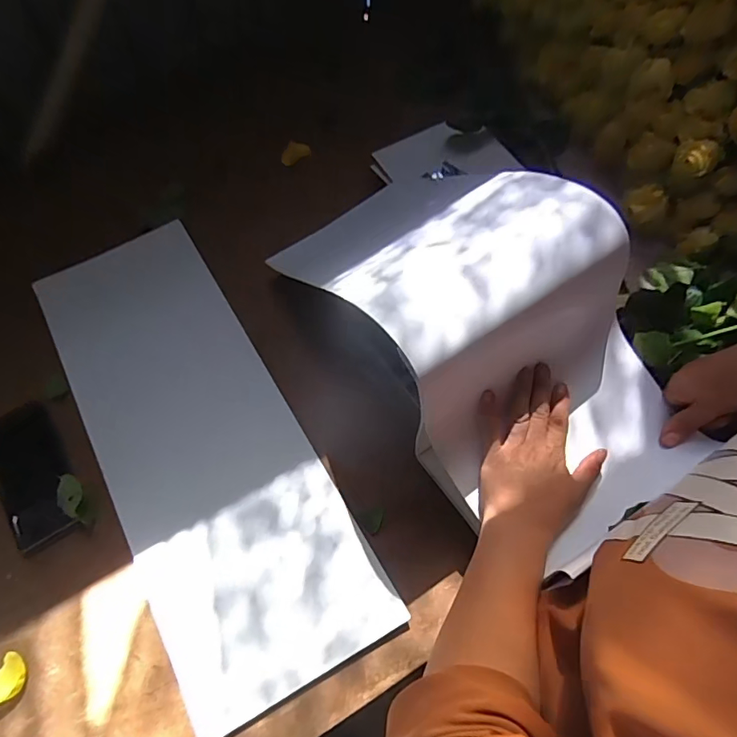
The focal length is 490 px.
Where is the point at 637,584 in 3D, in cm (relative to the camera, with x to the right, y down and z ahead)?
(11.6, 9.4, 19.9)

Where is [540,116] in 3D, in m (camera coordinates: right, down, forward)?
(0.238, -0.339, 0.739)

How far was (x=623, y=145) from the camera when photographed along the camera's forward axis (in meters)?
0.639

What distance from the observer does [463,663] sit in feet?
0.821

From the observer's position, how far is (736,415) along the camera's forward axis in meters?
0.412

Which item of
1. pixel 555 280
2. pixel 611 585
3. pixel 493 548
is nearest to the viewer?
pixel 611 585

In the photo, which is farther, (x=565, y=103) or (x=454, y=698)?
(x=565, y=103)

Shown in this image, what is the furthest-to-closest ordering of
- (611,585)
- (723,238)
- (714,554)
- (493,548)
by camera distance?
1. (723,238)
2. (493,548)
3. (611,585)
4. (714,554)

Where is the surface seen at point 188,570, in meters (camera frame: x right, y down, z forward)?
(-0.176, 0.200, 0.446)

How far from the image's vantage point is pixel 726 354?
0.409 meters

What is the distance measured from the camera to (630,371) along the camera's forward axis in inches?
17.96

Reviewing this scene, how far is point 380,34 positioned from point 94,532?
926 mm

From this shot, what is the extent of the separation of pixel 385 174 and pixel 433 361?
1.348 feet

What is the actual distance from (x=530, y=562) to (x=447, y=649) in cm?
10.6

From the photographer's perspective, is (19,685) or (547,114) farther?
(547,114)

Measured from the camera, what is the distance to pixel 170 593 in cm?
43.6

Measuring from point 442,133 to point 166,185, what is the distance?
1.404 feet

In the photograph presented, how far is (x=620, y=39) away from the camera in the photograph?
62.0 cm

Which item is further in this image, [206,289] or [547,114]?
[547,114]

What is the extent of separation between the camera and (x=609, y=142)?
2.159ft

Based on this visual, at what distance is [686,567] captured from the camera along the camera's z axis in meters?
0.186

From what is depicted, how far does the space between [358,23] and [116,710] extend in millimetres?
1080

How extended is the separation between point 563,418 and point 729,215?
340mm
